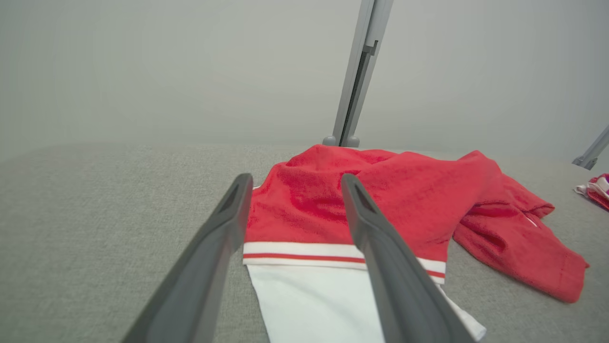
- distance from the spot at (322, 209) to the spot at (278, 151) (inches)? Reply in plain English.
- Somewhere around 6.1in.
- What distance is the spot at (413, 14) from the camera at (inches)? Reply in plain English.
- Maybe 20.9in.
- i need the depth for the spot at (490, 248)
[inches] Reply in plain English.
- Roughly 8.1in.
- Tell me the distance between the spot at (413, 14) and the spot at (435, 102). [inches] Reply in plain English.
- I'd say 9.9in.
